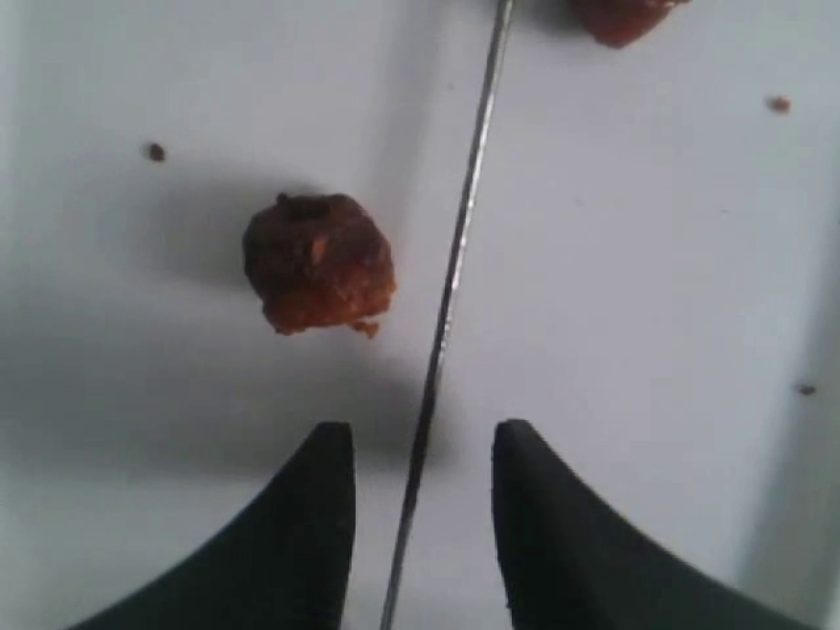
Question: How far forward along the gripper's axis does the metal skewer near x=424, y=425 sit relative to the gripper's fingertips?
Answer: 1.3 centimetres.

